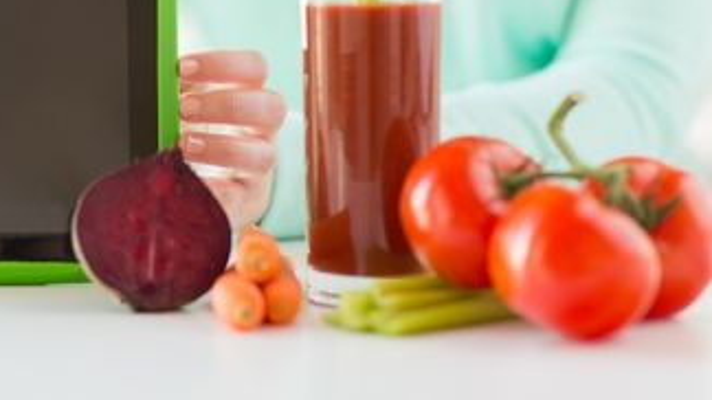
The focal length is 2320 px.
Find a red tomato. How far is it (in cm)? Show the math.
Location: (572, 262)
Endpoints: (497, 225), (651, 302)
Size in the image = sqrt((651 - 497)**2 + (302 - 225)**2) = 172 px
Physical size ~ 7.0 cm
Distance from the camera = focal length * physical size / size in the image = 2320 * 7.0 / 172 = 94.4 cm
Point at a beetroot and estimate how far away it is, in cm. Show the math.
Location: (152, 234)
Endpoints: (89, 185), (214, 280)
Size in the image = sqrt((214 - 89)**2 + (280 - 185)**2) = 157 px
Physical size ~ 7.0 cm
Distance from the camera = focal length * physical size / size in the image = 2320 * 7.0 / 157 = 103.4 cm
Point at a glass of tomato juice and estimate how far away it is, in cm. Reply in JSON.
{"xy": [365, 113], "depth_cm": 102.5}
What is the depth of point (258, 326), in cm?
100.7
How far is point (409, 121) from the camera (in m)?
1.03
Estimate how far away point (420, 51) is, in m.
1.02
